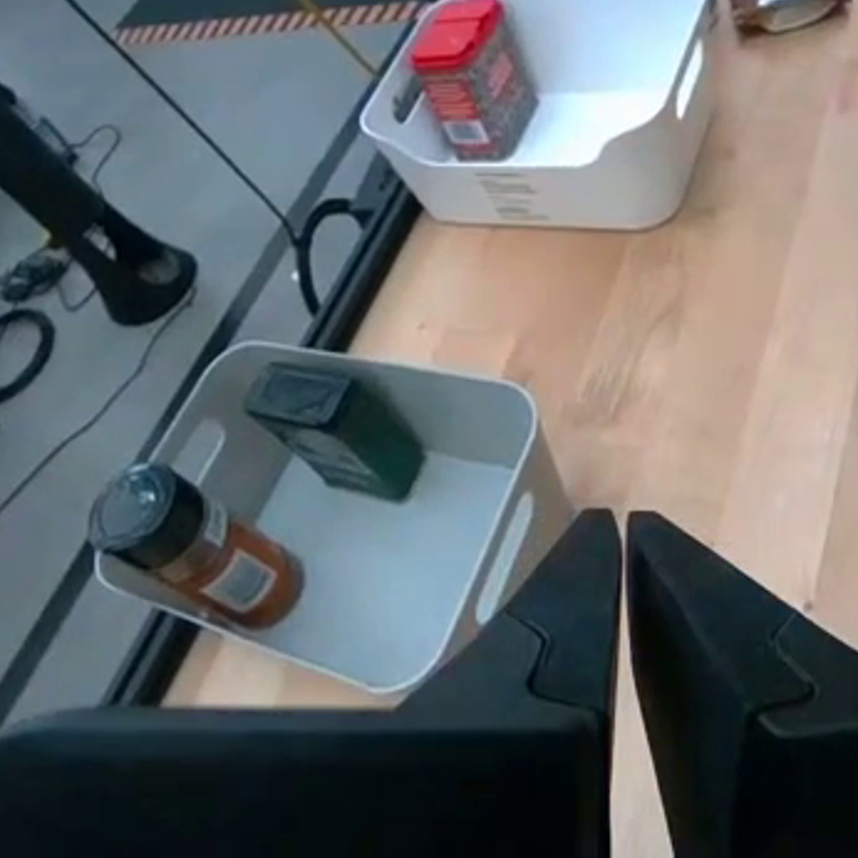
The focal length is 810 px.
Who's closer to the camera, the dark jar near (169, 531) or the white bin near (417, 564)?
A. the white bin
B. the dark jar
B
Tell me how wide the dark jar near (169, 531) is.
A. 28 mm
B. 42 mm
B
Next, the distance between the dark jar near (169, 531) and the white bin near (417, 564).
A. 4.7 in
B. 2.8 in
A
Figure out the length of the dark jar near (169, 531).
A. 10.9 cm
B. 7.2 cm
A
